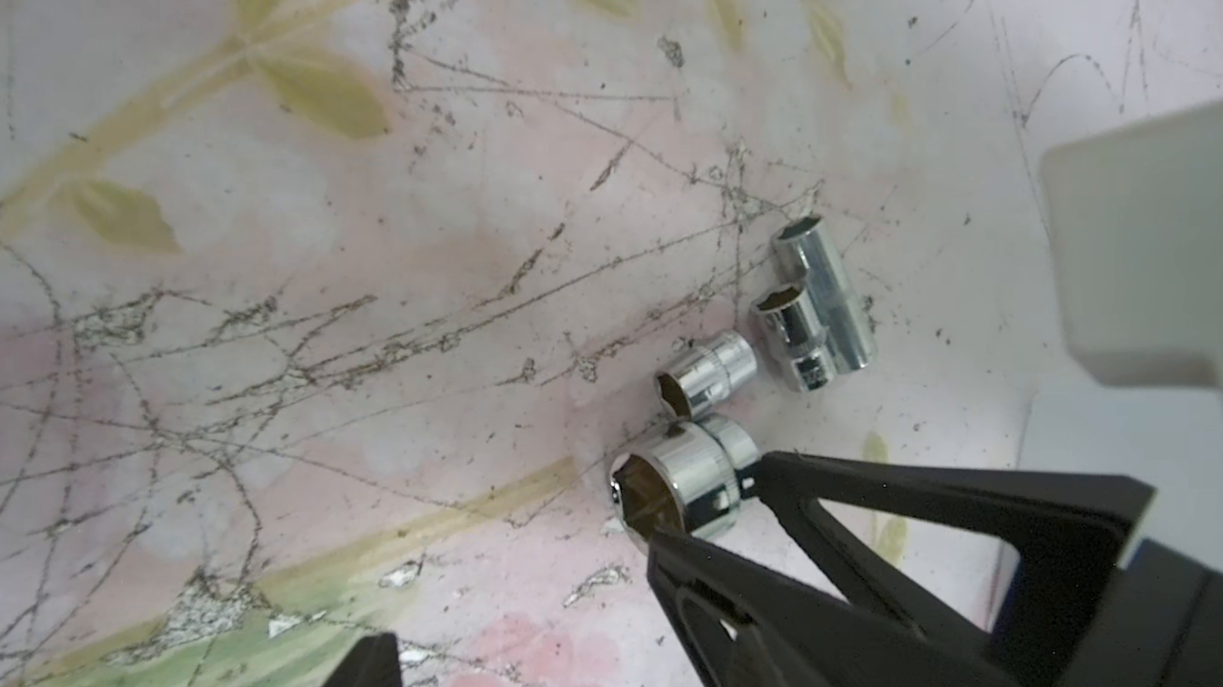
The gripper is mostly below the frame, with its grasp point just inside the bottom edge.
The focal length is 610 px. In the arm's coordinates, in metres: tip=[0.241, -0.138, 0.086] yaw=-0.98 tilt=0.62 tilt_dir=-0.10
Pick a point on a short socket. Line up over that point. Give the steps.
Short socket: pixel (696, 383)
Spot straight below the gripper: (452, 528)
Gap right in the picture ≈ 0.065 m
Gap up in the picture ≈ 0.034 m
Picture right, in the arm's axes = (cos(yaw), sin(yaw)) = (cos(-0.98), sin(-0.98)) = (0.557, -0.830)
Picture up, in the arm's axes = (-sin(yaw), cos(yaw)) = (0.830, 0.557)
Move = gap right × picture right + gap up × picture up = 0.065 × (0.557, -0.830) + 0.034 × (0.830, 0.557) = (0.064, -0.035) m
Goal = tip + move = (0.241, -0.138) + (0.064, -0.035) = (0.305, -0.173) m
Length of the move = √(0.064² + (-0.035)²) = 0.073 m
Lined up before the move (within 0.02 m)? 0.073 ≥ 0.02, so no
